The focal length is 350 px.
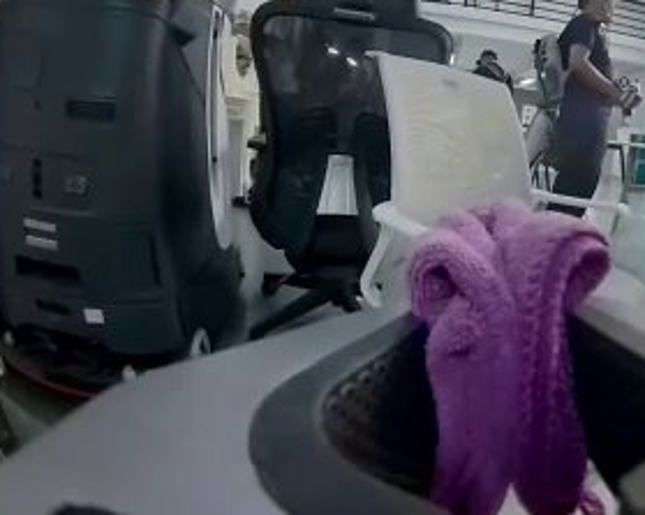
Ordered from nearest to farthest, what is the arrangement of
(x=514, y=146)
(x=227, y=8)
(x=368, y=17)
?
1. (x=368, y=17)
2. (x=514, y=146)
3. (x=227, y=8)

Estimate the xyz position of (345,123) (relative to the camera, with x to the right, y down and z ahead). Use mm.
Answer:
(43, -332, 872)

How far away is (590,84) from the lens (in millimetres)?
1086

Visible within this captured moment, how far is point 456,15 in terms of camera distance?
4422 millimetres

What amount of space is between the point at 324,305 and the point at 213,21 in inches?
38.70

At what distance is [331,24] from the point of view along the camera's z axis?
726mm

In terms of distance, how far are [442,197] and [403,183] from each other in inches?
5.25

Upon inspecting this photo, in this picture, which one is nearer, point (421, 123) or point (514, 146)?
point (421, 123)

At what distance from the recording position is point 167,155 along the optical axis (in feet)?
2.890

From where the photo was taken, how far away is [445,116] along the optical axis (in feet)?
2.394

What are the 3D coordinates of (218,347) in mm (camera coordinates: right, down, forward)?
(-321, 278, 1205)

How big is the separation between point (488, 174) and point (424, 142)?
23.0cm

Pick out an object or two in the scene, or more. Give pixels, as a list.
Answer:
- bunched purple cloth (502,349)

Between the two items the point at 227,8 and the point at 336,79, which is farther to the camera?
the point at 227,8

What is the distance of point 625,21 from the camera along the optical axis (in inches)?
132.71

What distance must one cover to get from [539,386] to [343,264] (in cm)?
93.1

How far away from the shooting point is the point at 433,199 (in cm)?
72.2

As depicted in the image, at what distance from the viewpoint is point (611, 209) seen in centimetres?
65.0
